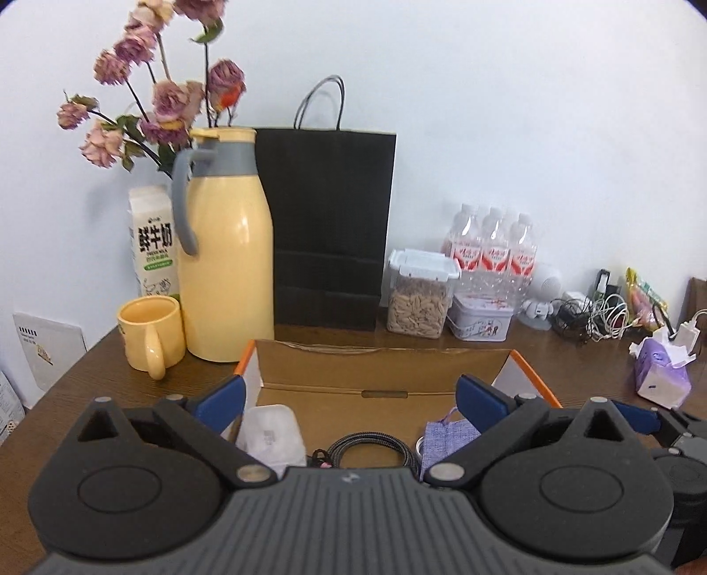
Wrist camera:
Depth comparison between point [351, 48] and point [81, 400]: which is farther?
point [351, 48]
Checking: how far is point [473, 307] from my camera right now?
0.548 meters
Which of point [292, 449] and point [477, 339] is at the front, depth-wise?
point [292, 449]
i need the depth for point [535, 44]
0.466 meters
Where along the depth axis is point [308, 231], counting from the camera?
0.523 meters
